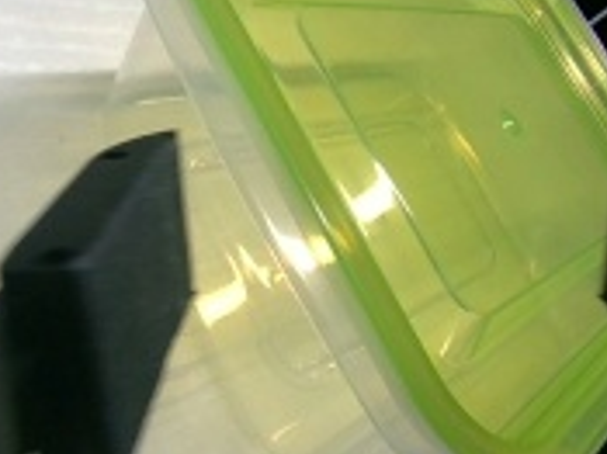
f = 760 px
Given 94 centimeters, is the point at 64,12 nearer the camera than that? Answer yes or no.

yes

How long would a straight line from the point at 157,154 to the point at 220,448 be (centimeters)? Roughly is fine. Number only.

28

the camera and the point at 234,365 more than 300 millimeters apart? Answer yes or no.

yes

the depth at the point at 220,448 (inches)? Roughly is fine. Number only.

14

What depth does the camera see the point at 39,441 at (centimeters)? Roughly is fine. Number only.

8

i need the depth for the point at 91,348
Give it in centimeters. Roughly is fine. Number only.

8

